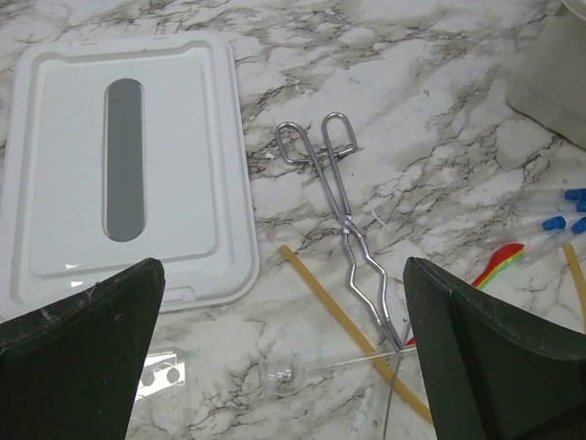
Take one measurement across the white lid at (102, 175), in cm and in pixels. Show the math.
Actual size ≈ 21.1 cm
Edge pixels: (4, 181), (247, 167)
Apparent size = √((247 - 4)² + (181 - 167)²) = 243 px
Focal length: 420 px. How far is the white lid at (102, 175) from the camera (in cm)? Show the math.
Depth = focal length · actual size / apparent size = 420 · 21.1 / 243 = 36.5 cm
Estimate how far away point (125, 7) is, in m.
0.463
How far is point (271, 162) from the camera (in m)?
0.399
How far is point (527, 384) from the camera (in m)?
0.072
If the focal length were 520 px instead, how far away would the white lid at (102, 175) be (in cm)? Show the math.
Depth = focal length · actual size / apparent size = 520 · 21.1 / 243 = 45.2 cm
